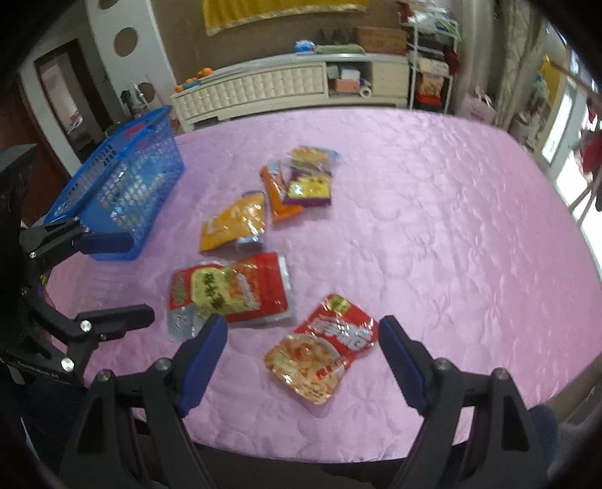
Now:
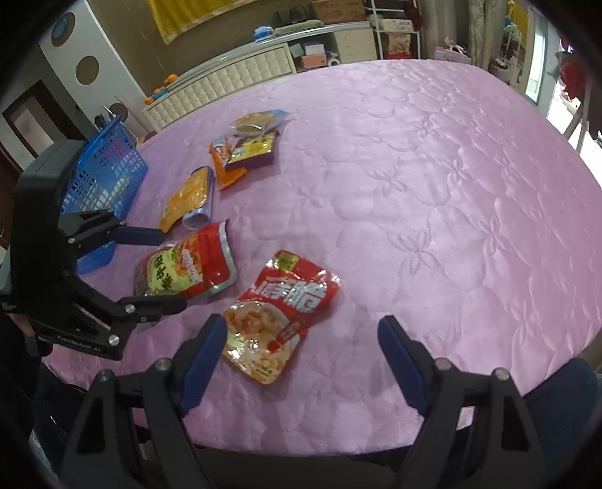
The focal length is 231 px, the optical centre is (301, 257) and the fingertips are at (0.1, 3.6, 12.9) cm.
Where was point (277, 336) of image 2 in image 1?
[327, 366]
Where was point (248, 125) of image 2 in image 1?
[307, 161]
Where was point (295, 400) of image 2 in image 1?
[335, 417]
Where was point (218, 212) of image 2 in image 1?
[269, 242]
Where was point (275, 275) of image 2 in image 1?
[328, 315]
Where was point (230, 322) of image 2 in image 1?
[284, 349]
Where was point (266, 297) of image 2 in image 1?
[320, 333]
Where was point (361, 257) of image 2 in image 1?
[397, 310]
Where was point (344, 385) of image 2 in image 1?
[374, 407]
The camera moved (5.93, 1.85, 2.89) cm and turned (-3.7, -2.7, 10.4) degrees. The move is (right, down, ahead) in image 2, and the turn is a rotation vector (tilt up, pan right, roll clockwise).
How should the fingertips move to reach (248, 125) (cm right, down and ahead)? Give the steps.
Same point in image 1: (307, 161)
Lens distortion: too large to triangulate
Estimated depth ~ 24.6 cm
Right of the camera ~ -6.6 cm
Down from the camera ~ -16.3 cm
From the fingertips = (right, down, depth) - fingertips = (-6.6, -16.3, 24.6) - (0.1, 3.6, 12.9) = (-6.7, -19.9, 11.7) cm
Between the fingers? no
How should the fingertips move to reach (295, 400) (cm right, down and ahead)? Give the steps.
Same point in image 1: (335, 417)
Lens distortion: too large to triangulate
Estimated depth ~ 12.8 cm
Right of the camera ~ -0.4 cm
Down from the camera ~ 9.2 cm
From the fingertips = (right, down, depth) - fingertips = (-0.4, 9.2, 12.8) - (0.1, 3.6, 12.9) = (-0.5, 5.6, -0.1) cm
Between the fingers? no
